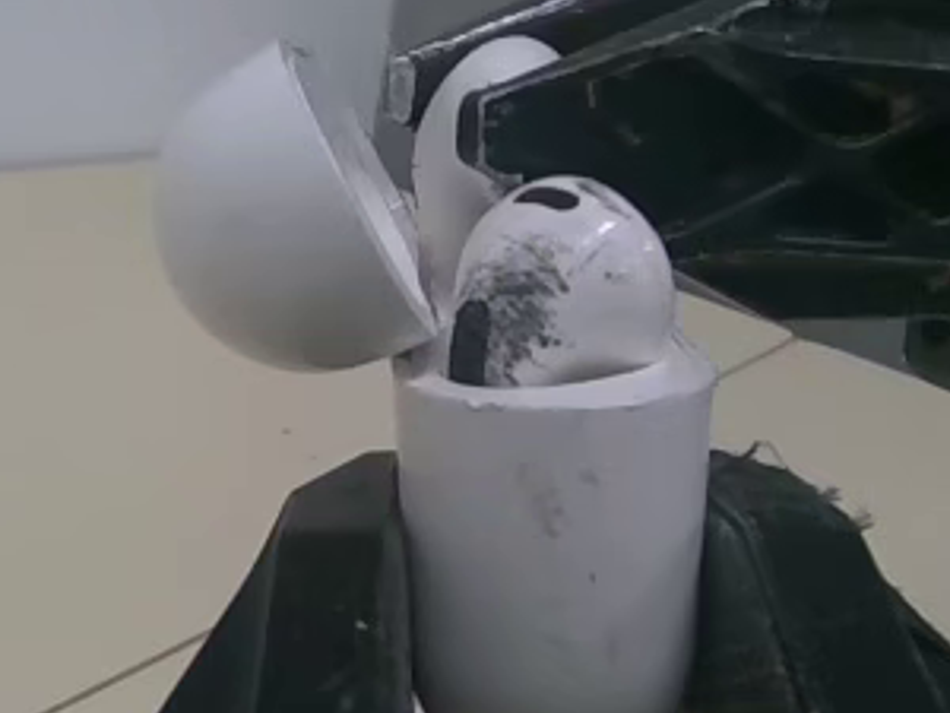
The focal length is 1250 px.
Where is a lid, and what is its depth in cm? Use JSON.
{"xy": [277, 210], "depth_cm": 7.3}
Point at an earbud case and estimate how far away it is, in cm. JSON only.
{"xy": [543, 581], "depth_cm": 7.3}
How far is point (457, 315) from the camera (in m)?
0.076
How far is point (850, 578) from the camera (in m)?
0.073
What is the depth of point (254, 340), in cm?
7.8
